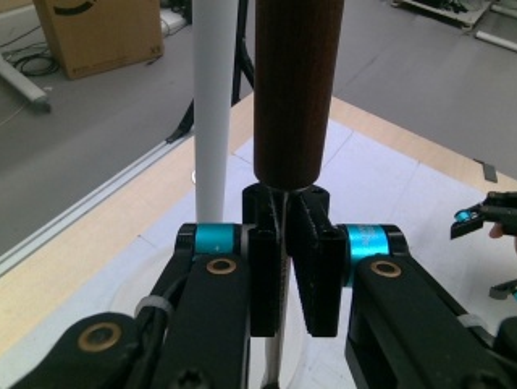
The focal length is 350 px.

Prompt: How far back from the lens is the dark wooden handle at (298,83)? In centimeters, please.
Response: 7.8

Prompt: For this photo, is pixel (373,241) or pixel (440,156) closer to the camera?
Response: pixel (373,241)

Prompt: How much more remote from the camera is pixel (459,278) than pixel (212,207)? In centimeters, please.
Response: 24.1

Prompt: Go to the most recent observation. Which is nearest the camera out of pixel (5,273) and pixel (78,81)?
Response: pixel (5,273)

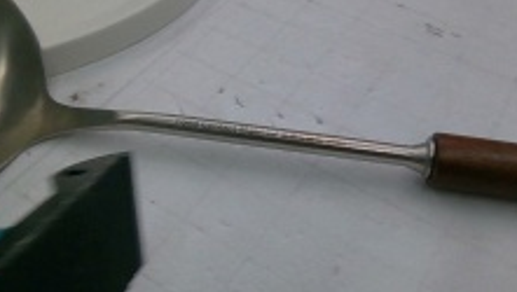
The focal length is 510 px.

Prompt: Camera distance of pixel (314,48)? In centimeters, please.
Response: 20.7

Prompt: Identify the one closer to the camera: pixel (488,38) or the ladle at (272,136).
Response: ladle at (272,136)

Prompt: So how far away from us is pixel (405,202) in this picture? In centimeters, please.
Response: 15.9

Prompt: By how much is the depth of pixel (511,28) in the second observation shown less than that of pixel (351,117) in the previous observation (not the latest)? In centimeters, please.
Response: 48.9

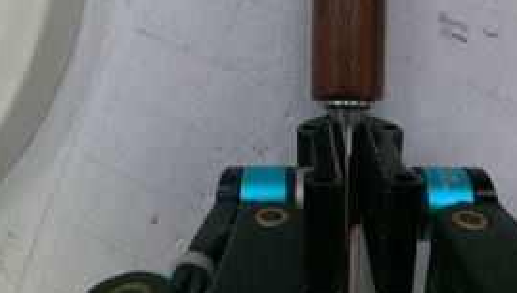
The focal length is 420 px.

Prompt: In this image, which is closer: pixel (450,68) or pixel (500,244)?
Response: pixel (500,244)

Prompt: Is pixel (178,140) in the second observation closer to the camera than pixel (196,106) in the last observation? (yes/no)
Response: No

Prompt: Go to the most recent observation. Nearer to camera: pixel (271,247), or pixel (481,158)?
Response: pixel (271,247)

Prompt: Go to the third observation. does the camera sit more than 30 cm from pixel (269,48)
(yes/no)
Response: No

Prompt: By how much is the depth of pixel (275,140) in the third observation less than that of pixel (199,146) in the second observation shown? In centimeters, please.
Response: 6.4

